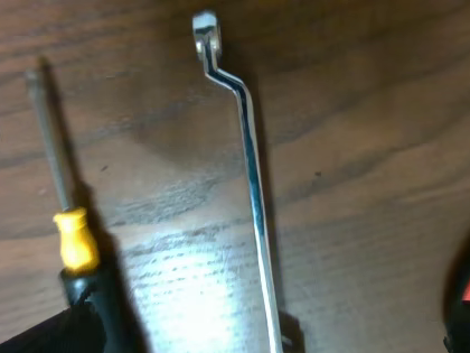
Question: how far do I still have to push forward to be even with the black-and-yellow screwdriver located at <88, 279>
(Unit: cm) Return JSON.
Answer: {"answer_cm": 4.0}

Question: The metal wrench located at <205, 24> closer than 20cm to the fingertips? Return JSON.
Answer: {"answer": true}

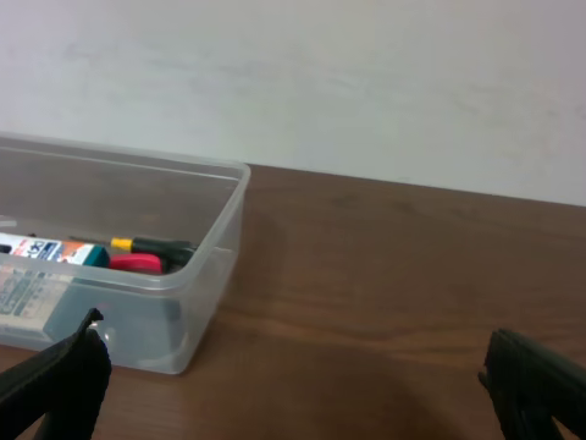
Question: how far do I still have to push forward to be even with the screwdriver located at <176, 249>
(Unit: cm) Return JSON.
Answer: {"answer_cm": 25.5}

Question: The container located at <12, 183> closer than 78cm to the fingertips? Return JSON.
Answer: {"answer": true}

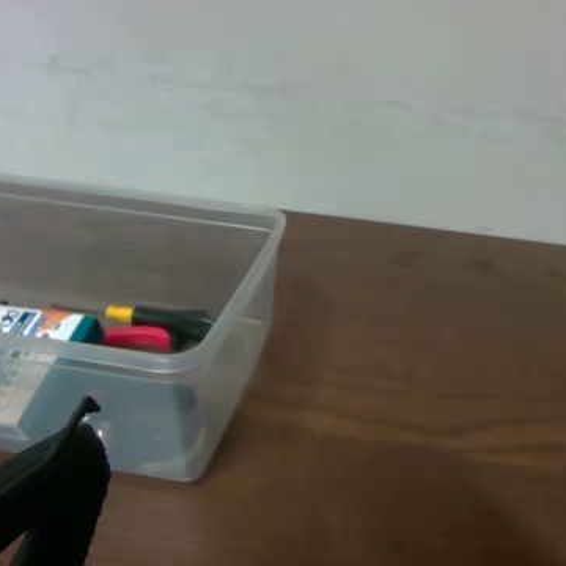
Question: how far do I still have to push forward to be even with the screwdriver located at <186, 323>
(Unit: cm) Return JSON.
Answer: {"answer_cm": 25.2}

